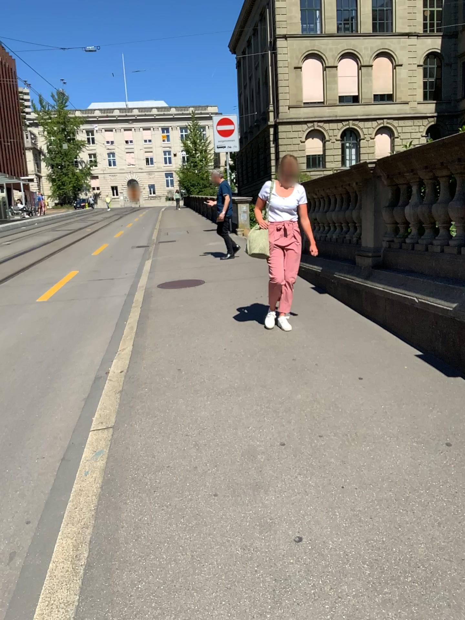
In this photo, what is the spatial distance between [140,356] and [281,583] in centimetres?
288

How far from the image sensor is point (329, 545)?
201cm

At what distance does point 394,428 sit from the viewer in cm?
288

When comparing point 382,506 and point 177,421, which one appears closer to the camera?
point 382,506

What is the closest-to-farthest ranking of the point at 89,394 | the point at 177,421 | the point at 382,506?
the point at 382,506, the point at 177,421, the point at 89,394

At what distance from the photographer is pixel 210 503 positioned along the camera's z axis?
233 centimetres

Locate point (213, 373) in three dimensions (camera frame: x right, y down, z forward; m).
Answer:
(-0.16, 0.50, 3.99)

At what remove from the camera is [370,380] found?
359cm

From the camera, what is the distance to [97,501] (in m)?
2.45

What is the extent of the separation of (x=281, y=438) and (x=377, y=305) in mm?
2392

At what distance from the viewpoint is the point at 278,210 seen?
4852 mm

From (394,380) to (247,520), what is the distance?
1.76 m

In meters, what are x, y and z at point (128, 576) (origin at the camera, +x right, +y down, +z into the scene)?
(-0.39, 1.01, 1.94)

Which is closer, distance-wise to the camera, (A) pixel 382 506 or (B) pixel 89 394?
(A) pixel 382 506

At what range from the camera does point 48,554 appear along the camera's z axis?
222 cm

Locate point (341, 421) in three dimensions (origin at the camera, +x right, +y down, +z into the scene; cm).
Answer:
(63, 66, 302)

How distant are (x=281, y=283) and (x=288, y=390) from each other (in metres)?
1.60

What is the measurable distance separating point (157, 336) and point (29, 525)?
8.76 feet

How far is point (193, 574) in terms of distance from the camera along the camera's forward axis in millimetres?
1922

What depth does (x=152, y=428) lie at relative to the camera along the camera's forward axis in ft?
10.3

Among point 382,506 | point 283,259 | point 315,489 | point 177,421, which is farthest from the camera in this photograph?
point 283,259

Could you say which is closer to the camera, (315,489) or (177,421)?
(315,489)

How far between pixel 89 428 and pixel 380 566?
1.97 metres
